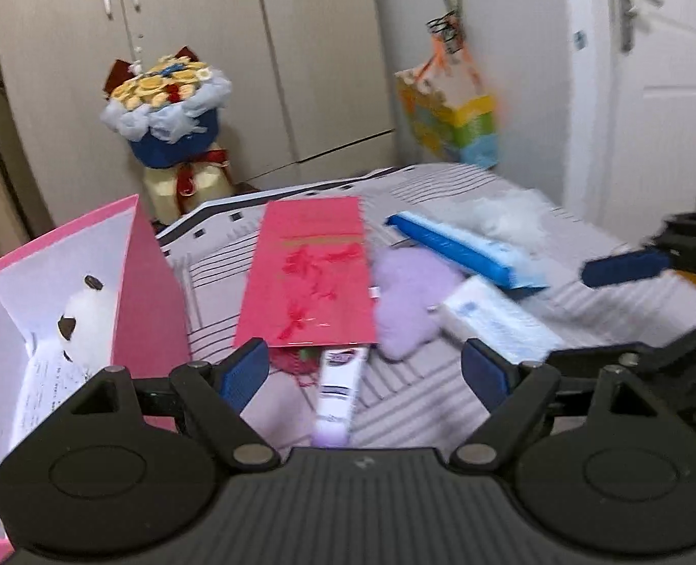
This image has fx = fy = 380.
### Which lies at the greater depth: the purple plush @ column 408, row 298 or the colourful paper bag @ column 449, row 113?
colourful paper bag

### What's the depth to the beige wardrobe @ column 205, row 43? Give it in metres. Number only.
0.768

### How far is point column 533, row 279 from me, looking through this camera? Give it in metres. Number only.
0.276

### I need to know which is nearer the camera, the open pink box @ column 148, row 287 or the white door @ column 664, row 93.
open pink box

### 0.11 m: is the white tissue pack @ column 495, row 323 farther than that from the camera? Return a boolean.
True

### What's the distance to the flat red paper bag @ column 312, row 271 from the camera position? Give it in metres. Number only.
0.276

